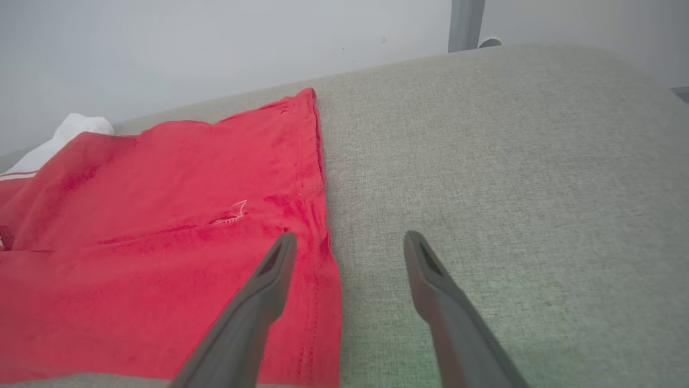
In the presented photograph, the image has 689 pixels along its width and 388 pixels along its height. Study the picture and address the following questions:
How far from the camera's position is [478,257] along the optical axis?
145 mm

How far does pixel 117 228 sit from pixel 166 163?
6.9 centimetres

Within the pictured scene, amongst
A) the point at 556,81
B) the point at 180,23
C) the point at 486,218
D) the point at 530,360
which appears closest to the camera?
the point at 530,360

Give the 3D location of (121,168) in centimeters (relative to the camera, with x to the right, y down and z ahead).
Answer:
(-21.6, -2.3, 24.9)

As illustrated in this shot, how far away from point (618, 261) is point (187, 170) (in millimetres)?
300

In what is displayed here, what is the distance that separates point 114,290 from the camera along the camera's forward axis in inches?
6.40

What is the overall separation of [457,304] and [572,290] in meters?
0.097

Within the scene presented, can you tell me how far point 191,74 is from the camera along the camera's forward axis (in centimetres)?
46.9

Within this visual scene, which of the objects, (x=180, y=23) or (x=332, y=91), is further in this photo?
(x=180, y=23)

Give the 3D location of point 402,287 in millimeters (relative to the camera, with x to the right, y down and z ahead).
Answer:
(32, 52, 144)

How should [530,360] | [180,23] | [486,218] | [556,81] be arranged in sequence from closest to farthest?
[530,360]
[486,218]
[556,81]
[180,23]

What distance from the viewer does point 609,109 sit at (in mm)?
195

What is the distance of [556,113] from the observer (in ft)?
0.664

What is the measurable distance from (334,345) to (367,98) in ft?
0.712

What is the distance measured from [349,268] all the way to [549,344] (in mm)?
102

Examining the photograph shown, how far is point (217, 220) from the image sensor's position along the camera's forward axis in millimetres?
186

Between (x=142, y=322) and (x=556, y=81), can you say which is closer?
(x=142, y=322)

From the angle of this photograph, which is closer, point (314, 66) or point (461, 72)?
point (461, 72)

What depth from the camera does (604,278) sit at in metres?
0.125

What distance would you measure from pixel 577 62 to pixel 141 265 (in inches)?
15.88

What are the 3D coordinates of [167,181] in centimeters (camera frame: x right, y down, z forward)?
(-15.1, -0.9, 22.3)

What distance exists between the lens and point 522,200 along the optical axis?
161 millimetres

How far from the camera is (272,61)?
18.16 inches
